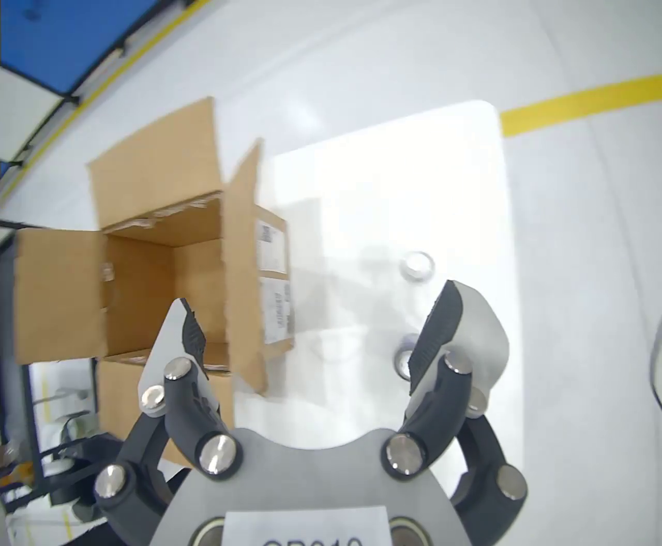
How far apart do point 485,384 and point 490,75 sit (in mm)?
1274

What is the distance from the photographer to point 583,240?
0.714 m

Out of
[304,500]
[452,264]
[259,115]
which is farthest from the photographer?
[259,115]

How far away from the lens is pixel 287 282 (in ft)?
1.458

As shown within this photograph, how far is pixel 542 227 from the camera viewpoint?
2.500 ft

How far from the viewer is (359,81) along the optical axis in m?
1.100

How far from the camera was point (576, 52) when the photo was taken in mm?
784

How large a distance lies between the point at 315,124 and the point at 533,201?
952 millimetres

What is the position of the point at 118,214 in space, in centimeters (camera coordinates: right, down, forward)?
(-34.0, -9.0, 39.4)

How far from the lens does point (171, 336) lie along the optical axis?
0.090 m

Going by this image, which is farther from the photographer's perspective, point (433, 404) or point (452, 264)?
point (452, 264)

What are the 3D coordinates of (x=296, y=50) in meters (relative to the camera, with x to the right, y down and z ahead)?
(-0.160, -1.137, 1.238)

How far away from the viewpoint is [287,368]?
1.456 feet

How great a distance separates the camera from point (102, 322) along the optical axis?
42.1cm

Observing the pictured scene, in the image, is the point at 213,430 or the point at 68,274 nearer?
the point at 213,430

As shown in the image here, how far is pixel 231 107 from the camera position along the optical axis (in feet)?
4.491

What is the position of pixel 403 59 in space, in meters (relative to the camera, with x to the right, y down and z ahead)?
(0.333, -0.910, 1.028)

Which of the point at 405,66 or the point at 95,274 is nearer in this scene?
the point at 95,274

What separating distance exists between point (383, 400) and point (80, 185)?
104.92 inches

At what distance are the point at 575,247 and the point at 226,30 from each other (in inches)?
82.54

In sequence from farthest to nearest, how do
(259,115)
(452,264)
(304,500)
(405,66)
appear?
(259,115) > (405,66) > (452,264) > (304,500)

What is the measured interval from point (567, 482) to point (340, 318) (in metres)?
0.962

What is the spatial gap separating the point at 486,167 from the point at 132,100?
2.416 m
